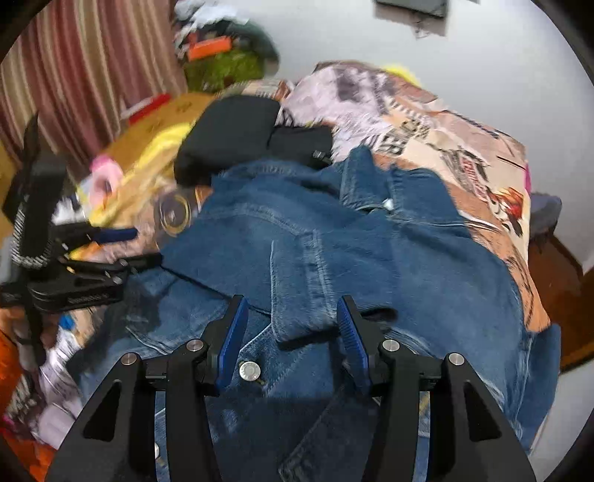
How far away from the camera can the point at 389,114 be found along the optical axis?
47.5 centimetres

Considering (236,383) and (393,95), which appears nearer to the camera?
(236,383)

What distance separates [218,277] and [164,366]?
0.143 m

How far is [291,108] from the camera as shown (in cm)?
50.4

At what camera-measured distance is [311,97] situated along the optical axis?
49.1 centimetres

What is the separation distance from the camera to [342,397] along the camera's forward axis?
0.123 meters

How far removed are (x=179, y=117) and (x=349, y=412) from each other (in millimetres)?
898

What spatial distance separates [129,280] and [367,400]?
10.31 inches

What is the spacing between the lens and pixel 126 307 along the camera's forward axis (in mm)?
184

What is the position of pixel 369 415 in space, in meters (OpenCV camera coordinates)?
(0.051, 0.108, 0.109)

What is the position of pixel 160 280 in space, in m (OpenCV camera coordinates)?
(-0.144, 0.039, 0.225)

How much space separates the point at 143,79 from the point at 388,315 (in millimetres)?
1910

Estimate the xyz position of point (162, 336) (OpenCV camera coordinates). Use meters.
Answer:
(-0.111, 0.080, 0.167)

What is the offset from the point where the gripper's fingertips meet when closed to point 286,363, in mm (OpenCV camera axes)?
(-4, 47, 19)

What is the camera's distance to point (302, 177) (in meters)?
0.284

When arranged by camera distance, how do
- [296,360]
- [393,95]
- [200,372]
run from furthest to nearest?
[393,95]
[296,360]
[200,372]

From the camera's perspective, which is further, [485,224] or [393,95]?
[393,95]

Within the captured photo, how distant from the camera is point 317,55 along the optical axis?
1.106 metres

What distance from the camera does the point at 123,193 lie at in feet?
1.223

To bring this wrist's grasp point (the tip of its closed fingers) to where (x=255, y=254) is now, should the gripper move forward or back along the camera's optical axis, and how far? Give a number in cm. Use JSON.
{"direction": "forward", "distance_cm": 8.9}

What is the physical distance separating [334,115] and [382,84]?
0.766ft

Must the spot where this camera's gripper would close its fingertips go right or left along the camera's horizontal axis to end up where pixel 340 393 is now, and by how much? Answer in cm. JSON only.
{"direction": "right", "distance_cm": 3.2}

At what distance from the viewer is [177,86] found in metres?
1.260

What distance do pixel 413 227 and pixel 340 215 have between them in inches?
3.28

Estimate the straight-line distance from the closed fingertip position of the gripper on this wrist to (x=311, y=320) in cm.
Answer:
2.4

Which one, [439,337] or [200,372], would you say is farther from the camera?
[439,337]

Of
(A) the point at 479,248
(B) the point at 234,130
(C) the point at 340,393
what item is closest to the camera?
(C) the point at 340,393
